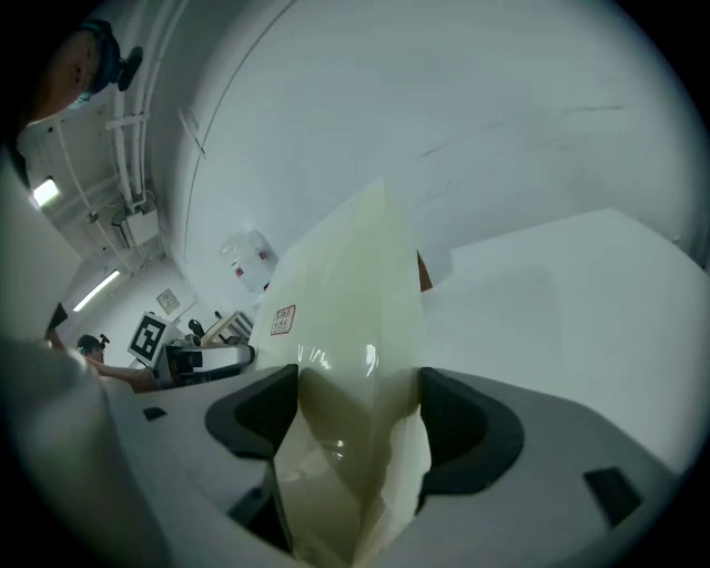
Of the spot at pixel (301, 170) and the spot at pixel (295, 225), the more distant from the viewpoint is the spot at pixel (295, 225).
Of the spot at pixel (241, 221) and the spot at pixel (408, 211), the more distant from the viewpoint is the spot at pixel (241, 221).
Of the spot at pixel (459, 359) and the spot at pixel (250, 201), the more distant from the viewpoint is the spot at pixel (250, 201).
